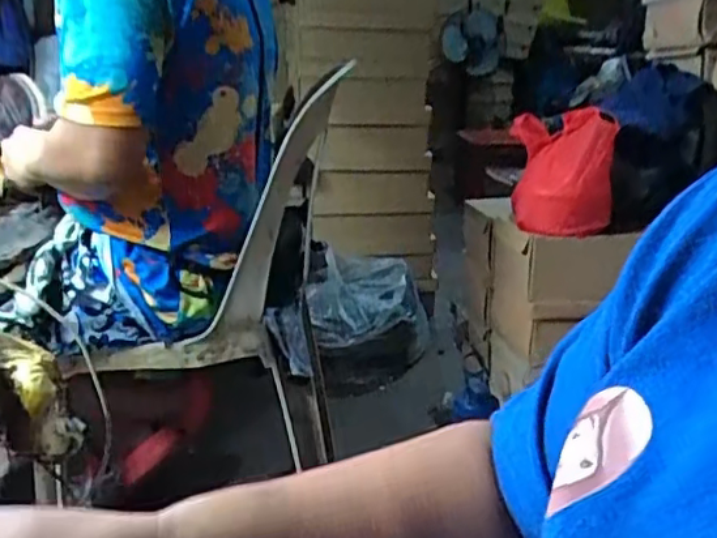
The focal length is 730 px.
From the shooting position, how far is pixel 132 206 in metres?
0.933

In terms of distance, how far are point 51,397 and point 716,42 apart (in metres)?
1.058

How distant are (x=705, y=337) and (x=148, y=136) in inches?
30.28

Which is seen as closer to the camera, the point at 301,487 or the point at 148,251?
the point at 301,487

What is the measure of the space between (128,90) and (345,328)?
941mm

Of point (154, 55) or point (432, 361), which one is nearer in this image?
point (154, 55)

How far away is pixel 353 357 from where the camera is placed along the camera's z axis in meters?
1.687

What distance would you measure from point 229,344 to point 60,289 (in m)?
0.235

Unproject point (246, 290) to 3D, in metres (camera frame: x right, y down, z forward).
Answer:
(-0.161, 0.031, 1.043)

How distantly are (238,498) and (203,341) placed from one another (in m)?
0.715

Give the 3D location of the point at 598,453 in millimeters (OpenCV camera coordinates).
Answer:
(70, 54, 213)

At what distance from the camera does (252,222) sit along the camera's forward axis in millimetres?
949

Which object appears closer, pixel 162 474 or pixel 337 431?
pixel 162 474

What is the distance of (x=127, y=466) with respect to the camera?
1.134 metres

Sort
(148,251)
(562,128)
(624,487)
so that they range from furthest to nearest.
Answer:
(562,128)
(148,251)
(624,487)

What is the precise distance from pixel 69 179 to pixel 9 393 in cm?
40.3

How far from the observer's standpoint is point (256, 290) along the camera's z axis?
1070mm

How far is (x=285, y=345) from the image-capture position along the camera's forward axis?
1084 millimetres

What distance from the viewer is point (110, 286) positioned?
3.090ft

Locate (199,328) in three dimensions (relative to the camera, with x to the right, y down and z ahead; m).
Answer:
(-0.217, 0.081, 0.992)

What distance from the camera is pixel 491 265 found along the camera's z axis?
125.7 cm

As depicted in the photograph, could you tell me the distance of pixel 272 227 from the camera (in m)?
1.031

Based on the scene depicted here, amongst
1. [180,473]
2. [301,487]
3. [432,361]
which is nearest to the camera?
[301,487]
